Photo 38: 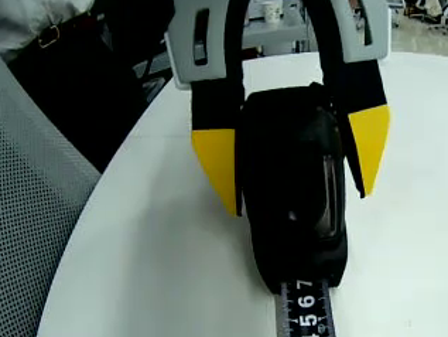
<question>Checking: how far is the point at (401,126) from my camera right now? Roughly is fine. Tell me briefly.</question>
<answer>Maybe 10 inches.</answer>
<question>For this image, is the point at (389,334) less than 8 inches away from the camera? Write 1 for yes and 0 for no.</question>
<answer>1</answer>
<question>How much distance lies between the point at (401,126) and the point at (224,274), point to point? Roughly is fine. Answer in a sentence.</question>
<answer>My estimate is 8 inches.</answer>
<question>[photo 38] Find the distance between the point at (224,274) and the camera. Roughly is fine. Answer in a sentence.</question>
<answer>The point at (224,274) sits about 7 inches away.</answer>
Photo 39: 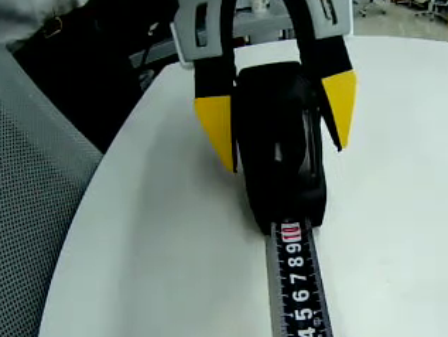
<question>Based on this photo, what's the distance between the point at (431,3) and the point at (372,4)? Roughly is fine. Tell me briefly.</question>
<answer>Around 39 inches, point to point.</answer>
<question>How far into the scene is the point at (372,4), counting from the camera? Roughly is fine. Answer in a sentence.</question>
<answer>The depth is 149 inches.</answer>
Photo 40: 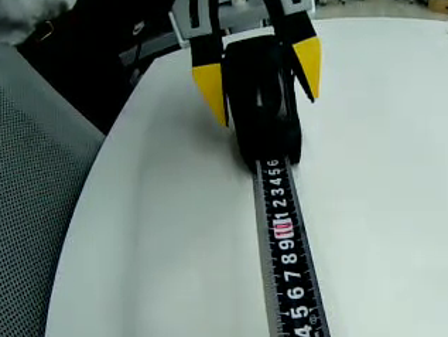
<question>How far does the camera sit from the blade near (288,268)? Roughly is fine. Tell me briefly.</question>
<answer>Approximately 6 inches.</answer>
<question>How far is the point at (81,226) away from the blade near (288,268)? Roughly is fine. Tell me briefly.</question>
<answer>roughly 8 inches</answer>
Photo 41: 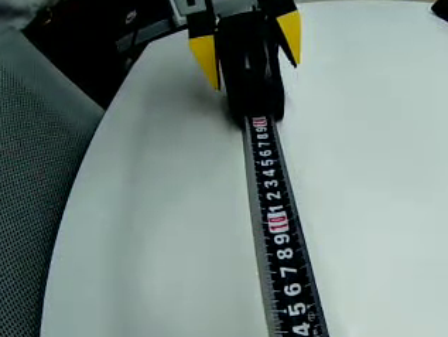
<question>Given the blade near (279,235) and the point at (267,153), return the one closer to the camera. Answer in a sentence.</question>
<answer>The blade near (279,235) is closest.</answer>
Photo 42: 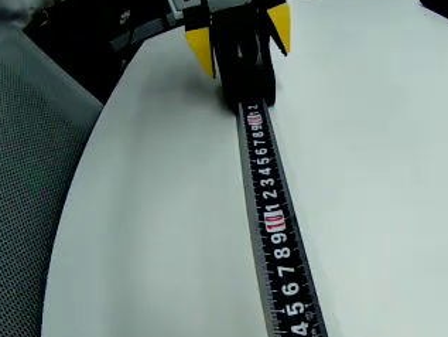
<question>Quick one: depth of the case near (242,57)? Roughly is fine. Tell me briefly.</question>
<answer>About 9 inches from the camera.</answer>
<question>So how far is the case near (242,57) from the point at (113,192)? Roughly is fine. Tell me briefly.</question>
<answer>About 6 inches.</answer>
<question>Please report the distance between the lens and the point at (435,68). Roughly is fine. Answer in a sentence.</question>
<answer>It's about 10 inches away.</answer>
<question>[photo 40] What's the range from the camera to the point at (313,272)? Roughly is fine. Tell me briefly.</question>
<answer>Close to 5 inches.</answer>
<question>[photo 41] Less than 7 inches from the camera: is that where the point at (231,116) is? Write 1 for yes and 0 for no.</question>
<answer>0</answer>
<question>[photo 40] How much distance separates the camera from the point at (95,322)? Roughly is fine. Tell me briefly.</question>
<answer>7 inches, roughly.</answer>
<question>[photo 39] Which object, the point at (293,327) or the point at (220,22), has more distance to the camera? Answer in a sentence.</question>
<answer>The point at (220,22) is the farther one.</answer>
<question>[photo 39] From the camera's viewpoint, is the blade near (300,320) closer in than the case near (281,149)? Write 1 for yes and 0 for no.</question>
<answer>1</answer>
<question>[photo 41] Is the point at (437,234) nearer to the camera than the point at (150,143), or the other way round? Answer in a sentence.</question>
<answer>The point at (437,234) is closer to the camera.</answer>
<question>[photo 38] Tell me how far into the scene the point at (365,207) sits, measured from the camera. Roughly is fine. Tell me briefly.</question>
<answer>7 inches from the camera.</answer>
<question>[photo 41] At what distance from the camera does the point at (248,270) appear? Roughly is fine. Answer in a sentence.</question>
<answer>The camera is 6 inches from the point at (248,270).</answer>
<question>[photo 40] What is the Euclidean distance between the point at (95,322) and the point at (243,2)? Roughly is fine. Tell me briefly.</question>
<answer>About 47 inches, straight-line.</answer>
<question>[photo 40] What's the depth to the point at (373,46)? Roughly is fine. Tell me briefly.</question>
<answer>15 inches or so.</answer>
